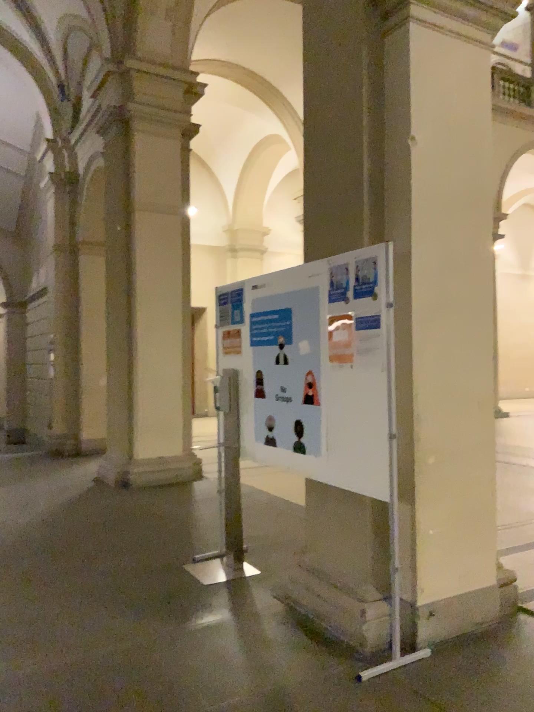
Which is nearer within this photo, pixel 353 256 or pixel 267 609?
pixel 353 256

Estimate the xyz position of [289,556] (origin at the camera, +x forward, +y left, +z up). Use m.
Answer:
(4.08, -0.16, -1.43)

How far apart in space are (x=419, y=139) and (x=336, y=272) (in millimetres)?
771

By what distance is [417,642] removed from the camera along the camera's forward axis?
9.34ft

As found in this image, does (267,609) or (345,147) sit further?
(267,609)

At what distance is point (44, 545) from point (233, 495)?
1.59 m

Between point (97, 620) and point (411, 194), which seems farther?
point (97, 620)

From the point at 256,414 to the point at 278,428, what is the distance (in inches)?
11.3

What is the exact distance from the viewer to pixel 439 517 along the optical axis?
9.69 feet

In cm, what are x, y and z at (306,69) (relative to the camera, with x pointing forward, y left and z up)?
(335, -23, 157)

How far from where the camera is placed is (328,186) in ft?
10.4

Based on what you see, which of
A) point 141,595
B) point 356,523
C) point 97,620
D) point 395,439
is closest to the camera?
point 395,439

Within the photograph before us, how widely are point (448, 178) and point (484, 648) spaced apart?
2.32 meters

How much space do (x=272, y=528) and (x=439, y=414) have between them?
2212mm

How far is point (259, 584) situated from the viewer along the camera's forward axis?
11.9 feet

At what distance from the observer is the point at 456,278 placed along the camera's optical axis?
305 cm

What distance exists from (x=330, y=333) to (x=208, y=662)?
164 cm

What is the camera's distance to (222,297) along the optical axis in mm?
4074

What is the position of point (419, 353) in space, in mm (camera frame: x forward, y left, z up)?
(2904, -754, -25)

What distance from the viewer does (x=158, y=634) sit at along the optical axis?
301 centimetres

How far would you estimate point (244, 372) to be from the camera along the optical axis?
3.85 metres

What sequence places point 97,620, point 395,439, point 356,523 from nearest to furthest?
point 395,439
point 356,523
point 97,620

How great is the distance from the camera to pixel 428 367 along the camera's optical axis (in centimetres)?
294
